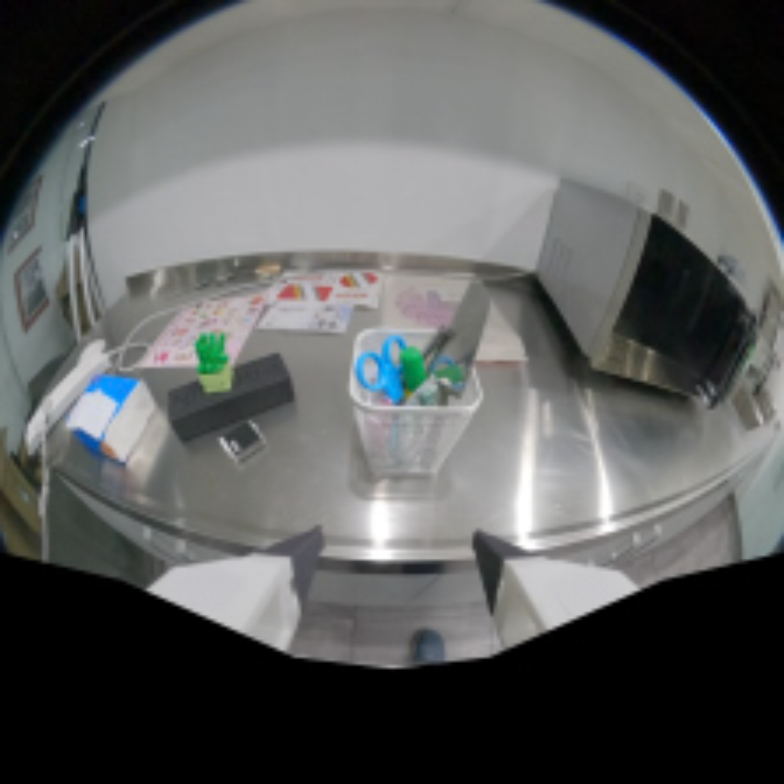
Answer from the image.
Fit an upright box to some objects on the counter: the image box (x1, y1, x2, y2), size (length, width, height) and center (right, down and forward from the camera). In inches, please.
white mesh basket: [350, 329, 483, 476]; [4.1, 4.0, 4.5]; [0.6, 0.7, 11.1] in
black rectangular speaker: [168, 354, 294, 441]; [6.1, 2.3, 1.5]; [-7.5, 0.4, 12.9] in

